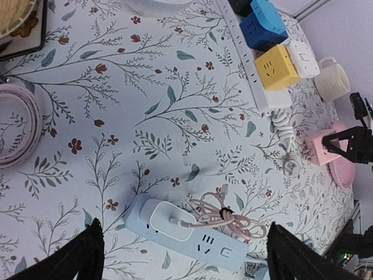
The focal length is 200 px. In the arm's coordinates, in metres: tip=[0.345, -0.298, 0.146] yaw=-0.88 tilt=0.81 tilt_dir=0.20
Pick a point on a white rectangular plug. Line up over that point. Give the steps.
White rectangular plug: pixel (172, 220)
Going straight down, the gripper lands at: (146, 217)
Offset right in the image ≈ 0.022 m
Offset up in the image ≈ -0.002 m
Image right, in the arm's axes = (cos(yaw), sin(yaw)) = (cos(-0.88), sin(-0.88)) = (0.637, -0.771)
Image up, in the arm's axes = (-sin(yaw), cos(yaw)) = (0.771, 0.637)
Move = offset right × image right + offset up × image up = 0.022 × (0.637, -0.771) + (-0.002) × (0.771, 0.637) = (0.012, -0.018) m
Goal = tip + move = (0.345, -0.298) + (0.012, -0.018) = (0.357, -0.316) m
Distance to move = √(0.012² + (-0.018)²) = 0.022 m
Lined up before the move (within 0.02 m)? 0.022 ≥ 0.02, so no
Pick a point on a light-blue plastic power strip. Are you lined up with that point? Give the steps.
Light-blue plastic power strip: pixel (216, 251)
Going straight down, the gripper lands at: (146, 217)
Offset right in the image ≈ 0.098 m
Offset up in the image ≈ -0.057 m
Image right, in the arm's axes = (cos(yaw), sin(yaw)) = (cos(-0.88), sin(-0.88)) = (0.637, -0.771)
Image up, in the arm's axes = (-sin(yaw), cos(yaw)) = (0.771, 0.637)
Move = offset right × image right + offset up × image up = 0.098 × (0.637, -0.771) + (-0.057) × (0.771, 0.637) = (0.018, -0.112) m
Goal = tip + move = (0.345, -0.298) + (0.018, -0.112) = (0.363, -0.410) m
Distance to move = √(0.018² + (-0.112)²) = 0.113 m
Lined up (within 0.02 m)? 0.113 ≥ 0.02, so no
